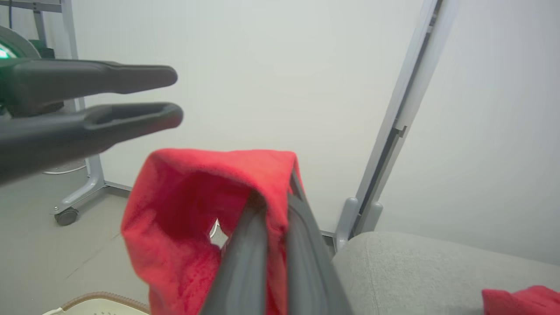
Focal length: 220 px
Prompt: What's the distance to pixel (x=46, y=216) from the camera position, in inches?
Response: approximately 28.5 in

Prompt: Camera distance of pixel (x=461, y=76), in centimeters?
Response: approximately 52.6 cm

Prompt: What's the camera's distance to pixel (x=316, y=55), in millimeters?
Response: approximately 562 mm

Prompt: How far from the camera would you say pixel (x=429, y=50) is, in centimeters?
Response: approximately 51.8 cm

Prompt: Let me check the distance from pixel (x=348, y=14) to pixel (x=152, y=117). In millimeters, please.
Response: approximately 573 mm

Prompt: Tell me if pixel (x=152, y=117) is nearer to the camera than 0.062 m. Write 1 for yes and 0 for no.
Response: 0

